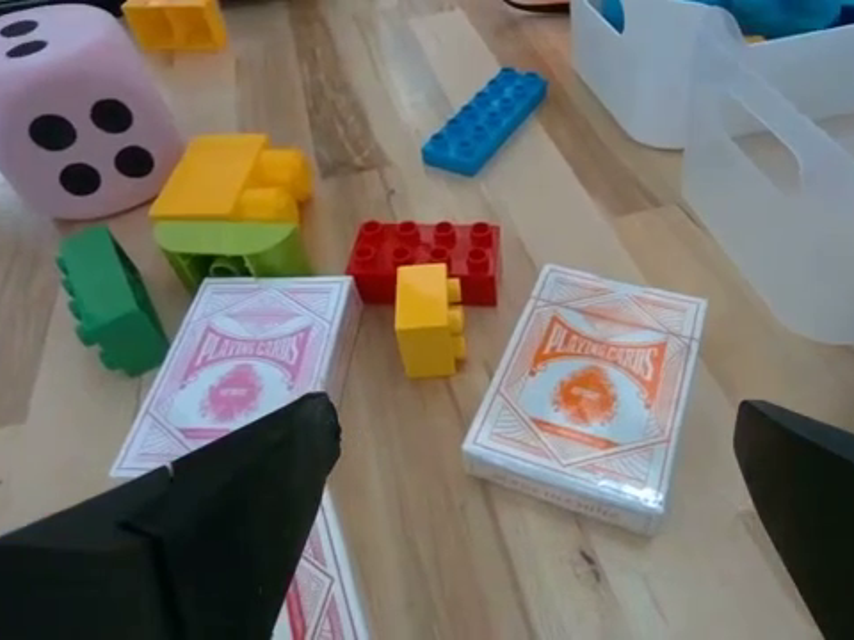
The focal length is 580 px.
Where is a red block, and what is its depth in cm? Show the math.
Location: (394, 246)
Edge pixels: (349, 261), (499, 263)
Size in the image = √((499 - 349)² + (263 - 261)²) = 150 px
Real size ≈ 6.3 cm
Distance from the camera = focal length × real size / size in the image = 580 × 6.3 / 150 = 24.4 cm
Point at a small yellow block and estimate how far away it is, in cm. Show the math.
Location: (429, 294)
Edge pixels: (425, 266), (433, 376)
Size in the image = √((433 - 425)² + (376 - 266)²) = 110 px
Real size ≈ 4.2 cm
Distance from the camera = focal length × real size / size in the image = 580 × 4.2 / 110 = 22.1 cm
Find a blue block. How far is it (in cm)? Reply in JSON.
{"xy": [465, 143], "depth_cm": 31.3}
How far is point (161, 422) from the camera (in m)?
0.20
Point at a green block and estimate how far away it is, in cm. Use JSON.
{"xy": [112, 310], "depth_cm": 21.9}
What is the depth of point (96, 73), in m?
0.26
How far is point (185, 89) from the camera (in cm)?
39.2
